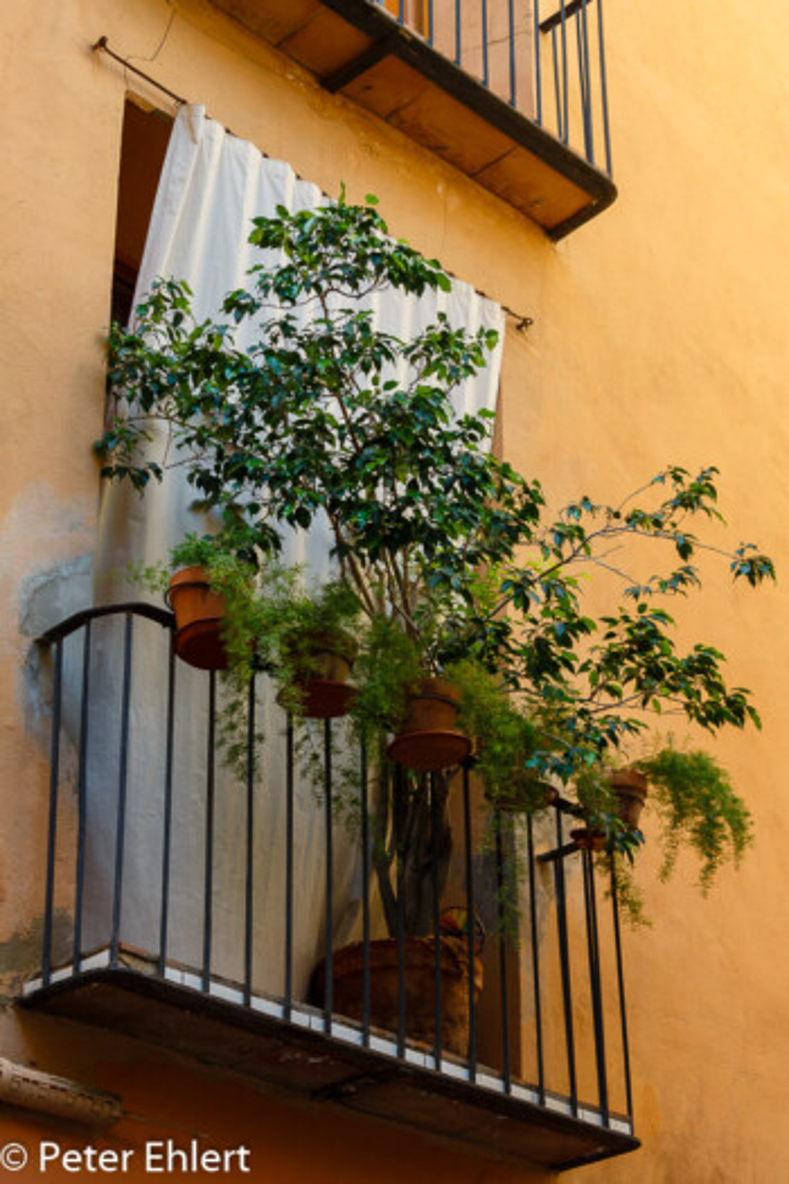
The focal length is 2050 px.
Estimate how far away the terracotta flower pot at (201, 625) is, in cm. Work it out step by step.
Edge pixels: (194, 566), (207, 671)
Actual size ~ 31.0 cm
Size in pixels = sqrt((207 - 194)**2 + (671 - 566)**2) = 106 px
Depth = focal length * actual size / size in pixels = 2050 * 31.0 / 106 = 599.5 cm
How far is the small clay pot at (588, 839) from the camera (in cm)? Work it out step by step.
Edge pixels: (570, 836), (606, 841)
Actual size ~ 12.0 cm
Size in pixels = sqrt((606 - 570)**2 + (841 - 836)**2) = 36 px
Depth = focal length * actual size / size in pixels = 2050 * 12.0 / 36 = 683.3 cm
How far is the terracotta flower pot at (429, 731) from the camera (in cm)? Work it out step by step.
Edge pixels: (429, 678), (429, 772)
Actual size ~ 28.8 cm
Size in pixels = 772 - 678 = 94 px
Depth = focal length * actual size / size in pixels = 2050 * 28.8 / 94 = 628.1 cm
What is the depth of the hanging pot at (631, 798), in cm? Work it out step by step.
Edge pixels: (631, 768), (631, 828)
Actual size ~ 20.6 cm
Size in pixels = 828 - 768 = 60 px
Depth = focal length * actual size / size in pixels = 2050 * 20.6 / 60 = 703.8 cm
